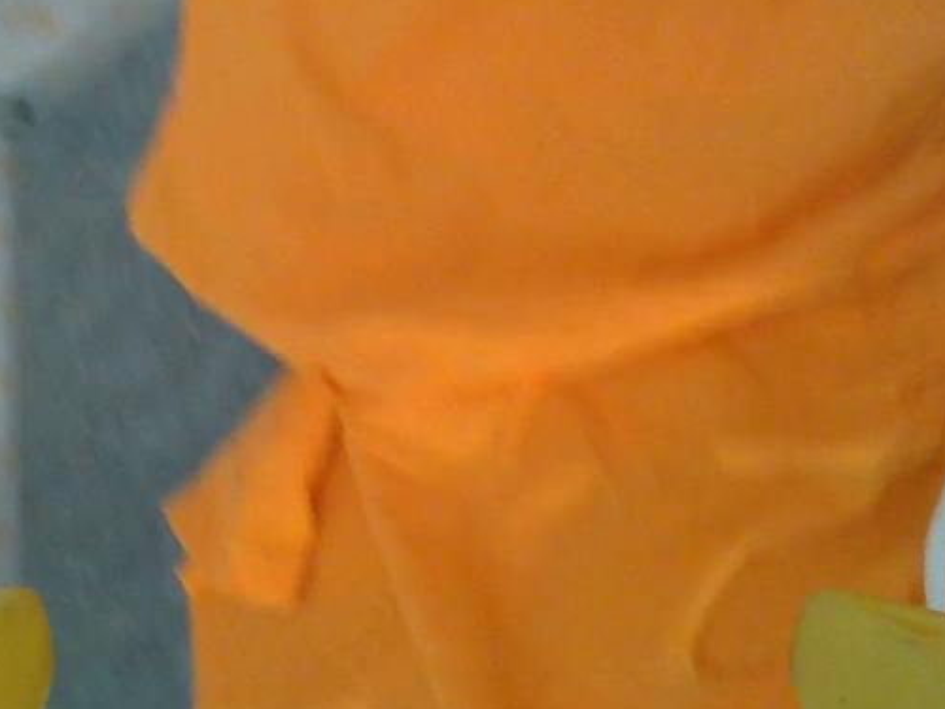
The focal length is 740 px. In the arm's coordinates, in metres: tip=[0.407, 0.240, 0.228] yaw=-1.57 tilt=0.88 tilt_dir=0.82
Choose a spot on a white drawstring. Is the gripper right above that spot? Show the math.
White drawstring: at (938, 537)
Spot straight below the gripper: (795, 505)
Gap right in the picture ≈ 0.037 m
Gap up in the picture ≈ -0.004 m
Picture right, in the arm's axes = (cos(yaw), sin(yaw)) = (cos(-1.57), sin(-1.57)) = (0.001, -1.000)
Picture up, in the arm's axes = (-sin(yaw), cos(yaw)) = (1.000, 0.001)
Move = gap right × picture right + gap up × picture up = 0.037 × (0.001, -1.000) + (-0.004) × (1.000, 0.001) = (-0.004, -0.037) m
New position = tip + move = (0.407, 0.240) + (-0.004, -0.037) = (0.403, 0.203) m
Distance to move = √((-0.004)² + (-0.037)²) = 0.037 m
Lined up (within 0.02 m)? 0.037 ≥ 0.02, so no
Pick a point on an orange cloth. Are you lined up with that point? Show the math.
Orange cloth: at (594, 201)
Spot straight below the gripper: (795, 505)
Gap right in the picture ≈ -0.065 m
Gap up in the picture ≈ 0.107 m
Picture right, in the arm's axes = (cos(yaw), sin(yaw)) = (cos(-1.57), sin(-1.57)) = (0.001, -1.000)
Picture up, in the arm's axes = (-sin(yaw), cos(yaw)) = (1.000, 0.001)
Move = gap right × picture right + gap up × picture up = -0.065 × (0.001, -1.000) + 0.107 × (1.000, 0.001) = (0.107, 0.065) m
New position = tip + move = (0.407, 0.240) + (0.107, 0.065) = (0.514, 0.305) m
Distance to move = √(0.107² + 0.065²) = 0.125 m
Lined up (within 0.02 m)? 0.125 ≥ 0.02, so no
